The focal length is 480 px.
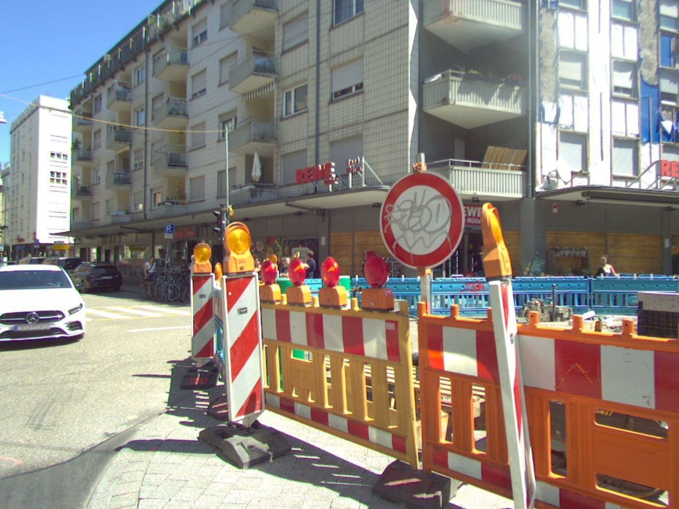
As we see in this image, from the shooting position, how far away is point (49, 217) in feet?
169

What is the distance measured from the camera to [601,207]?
16965 mm

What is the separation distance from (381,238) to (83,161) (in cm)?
3009

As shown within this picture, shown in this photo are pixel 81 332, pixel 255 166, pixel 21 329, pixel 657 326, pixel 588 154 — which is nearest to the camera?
pixel 21 329

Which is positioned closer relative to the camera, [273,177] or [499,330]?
[499,330]

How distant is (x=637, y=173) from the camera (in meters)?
17.9

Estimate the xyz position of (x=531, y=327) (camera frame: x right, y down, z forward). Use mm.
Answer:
(4764, 1768, 12241)

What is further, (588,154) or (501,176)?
(588,154)

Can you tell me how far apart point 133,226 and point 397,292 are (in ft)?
63.2

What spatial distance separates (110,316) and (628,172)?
60.2ft

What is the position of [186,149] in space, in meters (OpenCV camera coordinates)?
(-8.29, -5.53, 25.52)

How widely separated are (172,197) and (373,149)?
51.9 ft

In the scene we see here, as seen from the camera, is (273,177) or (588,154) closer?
(588,154)

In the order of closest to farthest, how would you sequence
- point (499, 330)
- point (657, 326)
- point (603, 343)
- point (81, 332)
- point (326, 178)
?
1. point (81, 332)
2. point (603, 343)
3. point (499, 330)
4. point (657, 326)
5. point (326, 178)

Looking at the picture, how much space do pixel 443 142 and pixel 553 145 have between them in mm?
3575

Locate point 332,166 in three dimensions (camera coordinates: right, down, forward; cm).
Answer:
(-24, -279, 1557)

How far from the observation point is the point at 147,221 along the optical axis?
26647 millimetres

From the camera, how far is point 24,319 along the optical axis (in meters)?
8.26

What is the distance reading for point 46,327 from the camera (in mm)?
8505

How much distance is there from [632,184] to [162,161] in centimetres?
2142

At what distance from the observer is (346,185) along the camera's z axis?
17.1m

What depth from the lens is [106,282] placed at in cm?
2348

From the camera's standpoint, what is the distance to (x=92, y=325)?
11721mm
